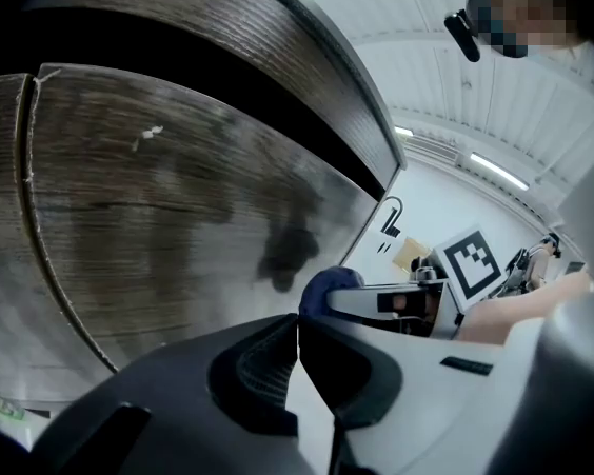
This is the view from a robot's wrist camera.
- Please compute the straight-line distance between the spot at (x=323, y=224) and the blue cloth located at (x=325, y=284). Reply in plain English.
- Somewhere around 7.3 cm.
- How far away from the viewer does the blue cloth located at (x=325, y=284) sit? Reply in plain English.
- Approximately 18.6 cm.
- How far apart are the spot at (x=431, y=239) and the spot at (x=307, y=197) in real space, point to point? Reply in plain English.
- Somewhere around 423.4 cm.
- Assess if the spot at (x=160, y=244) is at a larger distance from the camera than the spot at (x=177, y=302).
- no
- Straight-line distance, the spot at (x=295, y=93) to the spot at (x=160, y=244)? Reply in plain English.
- I'd say 13.1 cm.
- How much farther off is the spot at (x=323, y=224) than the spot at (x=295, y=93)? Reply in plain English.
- Depth difference is 11.1 cm.
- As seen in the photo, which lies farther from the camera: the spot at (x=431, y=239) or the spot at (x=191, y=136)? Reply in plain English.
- The spot at (x=431, y=239) is further.
